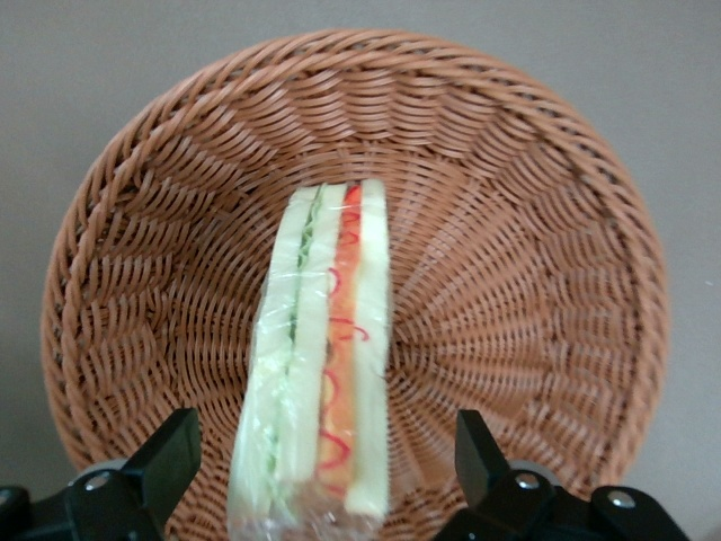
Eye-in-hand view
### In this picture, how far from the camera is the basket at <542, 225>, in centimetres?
22.8 centimetres.

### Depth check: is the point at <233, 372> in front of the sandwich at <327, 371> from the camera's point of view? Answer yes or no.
No.

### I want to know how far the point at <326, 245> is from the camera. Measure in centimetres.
18.9 centimetres.

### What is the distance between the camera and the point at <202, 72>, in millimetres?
175 millimetres.

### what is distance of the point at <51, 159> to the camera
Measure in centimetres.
22.7 centimetres.

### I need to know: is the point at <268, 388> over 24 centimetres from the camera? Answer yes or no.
No.

